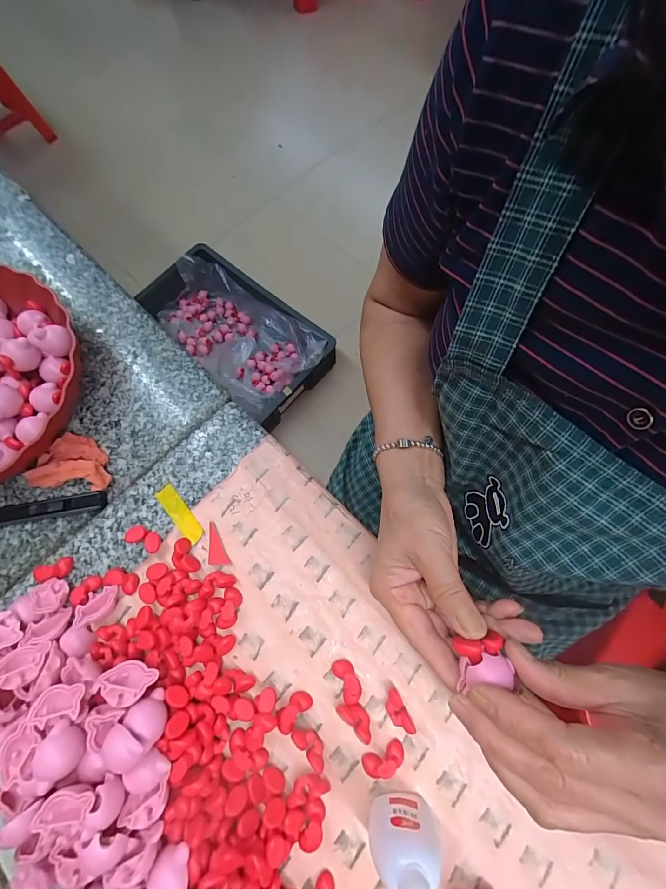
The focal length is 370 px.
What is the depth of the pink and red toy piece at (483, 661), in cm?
22.1
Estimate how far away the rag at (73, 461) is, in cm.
34.7
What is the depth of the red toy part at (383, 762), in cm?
27.0
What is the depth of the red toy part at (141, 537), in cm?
32.6
